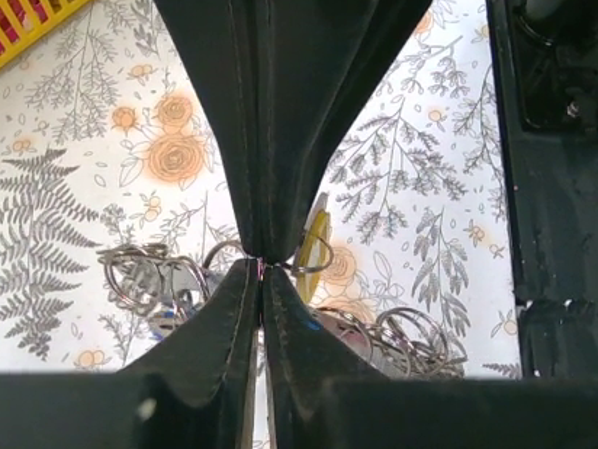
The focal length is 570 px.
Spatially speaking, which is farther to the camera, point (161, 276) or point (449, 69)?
point (449, 69)

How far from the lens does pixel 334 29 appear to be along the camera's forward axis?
0.289 feet

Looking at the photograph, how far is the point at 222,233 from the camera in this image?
390 mm

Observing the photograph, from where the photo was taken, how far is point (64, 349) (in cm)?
36.0

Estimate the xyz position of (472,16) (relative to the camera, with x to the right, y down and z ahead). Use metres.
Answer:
(0.140, -0.168, 0.462)

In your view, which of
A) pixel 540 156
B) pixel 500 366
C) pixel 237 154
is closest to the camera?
pixel 237 154

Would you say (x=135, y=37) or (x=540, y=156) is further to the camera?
(x=135, y=37)

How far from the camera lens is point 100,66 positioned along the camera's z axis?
1.474 ft

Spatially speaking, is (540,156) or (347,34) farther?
(540,156)

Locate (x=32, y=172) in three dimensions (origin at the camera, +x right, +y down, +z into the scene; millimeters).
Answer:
(-199, -39, 411)

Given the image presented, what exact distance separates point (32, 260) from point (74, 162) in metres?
0.080

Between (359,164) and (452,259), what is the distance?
9.2cm

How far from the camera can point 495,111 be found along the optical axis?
0.427 metres

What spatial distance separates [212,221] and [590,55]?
1.016 ft

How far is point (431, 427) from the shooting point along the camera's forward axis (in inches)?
1.30

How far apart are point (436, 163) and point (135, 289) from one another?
0.226 metres

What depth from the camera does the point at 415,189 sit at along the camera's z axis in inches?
15.81

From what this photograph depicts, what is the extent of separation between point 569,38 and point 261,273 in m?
0.388

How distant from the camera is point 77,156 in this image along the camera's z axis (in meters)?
0.416

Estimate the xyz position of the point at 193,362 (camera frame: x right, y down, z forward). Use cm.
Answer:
(-1.5, 2.0, 8.3)

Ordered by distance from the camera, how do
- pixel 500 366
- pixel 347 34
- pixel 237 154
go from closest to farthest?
pixel 347 34 → pixel 237 154 → pixel 500 366

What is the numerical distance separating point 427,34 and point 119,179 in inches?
10.47

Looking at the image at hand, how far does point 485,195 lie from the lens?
399 mm
